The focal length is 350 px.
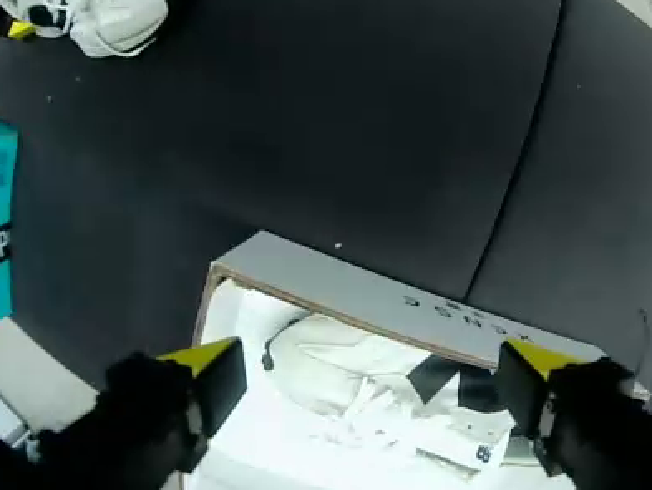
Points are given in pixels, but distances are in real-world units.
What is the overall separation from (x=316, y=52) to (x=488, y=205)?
7.75 inches

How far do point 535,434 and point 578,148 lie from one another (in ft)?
0.940

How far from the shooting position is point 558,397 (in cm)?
6.1

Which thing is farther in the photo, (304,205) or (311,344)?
(304,205)

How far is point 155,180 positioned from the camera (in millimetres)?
304

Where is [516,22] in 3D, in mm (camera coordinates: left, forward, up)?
(-166, 232, 199)

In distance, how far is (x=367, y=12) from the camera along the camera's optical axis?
0.816 ft

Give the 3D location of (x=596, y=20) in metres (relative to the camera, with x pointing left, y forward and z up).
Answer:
(-0.264, 0.215, 0.223)

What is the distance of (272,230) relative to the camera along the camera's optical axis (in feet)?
0.986

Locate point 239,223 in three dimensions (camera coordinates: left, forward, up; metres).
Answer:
(0.076, 0.303, 0.018)

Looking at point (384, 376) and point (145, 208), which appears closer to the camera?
point (384, 376)

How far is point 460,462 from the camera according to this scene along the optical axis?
0.211 meters

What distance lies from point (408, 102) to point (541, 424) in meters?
0.255

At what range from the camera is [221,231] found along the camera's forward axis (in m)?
0.307

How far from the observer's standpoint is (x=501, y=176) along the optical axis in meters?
0.267

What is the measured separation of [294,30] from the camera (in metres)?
0.260

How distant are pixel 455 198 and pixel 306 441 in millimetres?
295

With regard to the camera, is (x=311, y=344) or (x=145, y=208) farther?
(x=145, y=208)

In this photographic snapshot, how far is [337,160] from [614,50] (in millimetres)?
309

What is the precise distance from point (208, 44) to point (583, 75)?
354 mm

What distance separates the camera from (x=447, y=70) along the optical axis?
253 millimetres
